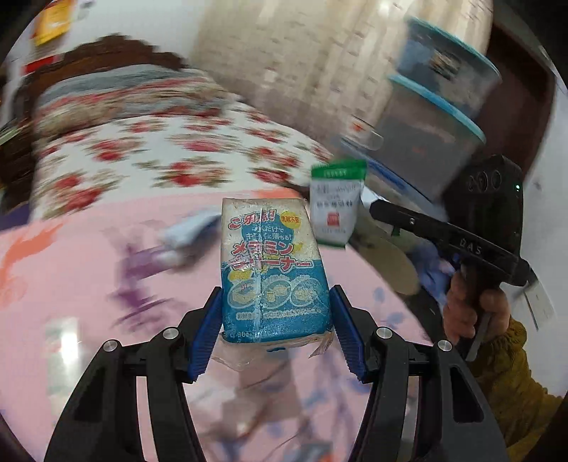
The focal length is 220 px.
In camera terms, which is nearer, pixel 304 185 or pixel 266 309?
pixel 266 309

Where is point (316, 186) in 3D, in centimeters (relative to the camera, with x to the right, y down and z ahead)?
(3.9, -5.4, 22.0)

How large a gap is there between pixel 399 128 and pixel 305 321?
2.320 ft

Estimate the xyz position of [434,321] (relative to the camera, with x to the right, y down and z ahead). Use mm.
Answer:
(688, 362, 731)

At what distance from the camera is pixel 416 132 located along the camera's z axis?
527 mm

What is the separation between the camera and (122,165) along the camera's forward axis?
0.566m

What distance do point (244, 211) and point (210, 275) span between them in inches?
8.06

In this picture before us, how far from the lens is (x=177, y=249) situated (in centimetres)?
33.4

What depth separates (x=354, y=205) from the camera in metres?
0.203

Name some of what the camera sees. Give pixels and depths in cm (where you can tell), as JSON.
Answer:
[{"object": "pink tablecloth", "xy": [88, 270]}, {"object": "mustard sleeve", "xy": [511, 359]}, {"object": "small blurred carton", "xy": [187, 231], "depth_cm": 30.4}, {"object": "flowered bed", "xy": [159, 153], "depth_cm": 69.8}]

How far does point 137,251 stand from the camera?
30.0 cm

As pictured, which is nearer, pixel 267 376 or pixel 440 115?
pixel 267 376

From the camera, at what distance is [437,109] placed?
0.441 meters

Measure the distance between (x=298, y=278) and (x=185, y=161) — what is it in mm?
746

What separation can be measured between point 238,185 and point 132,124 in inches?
30.87

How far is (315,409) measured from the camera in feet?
0.702

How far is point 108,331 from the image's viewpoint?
0.190 m

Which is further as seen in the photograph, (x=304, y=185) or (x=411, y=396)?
(x=304, y=185)
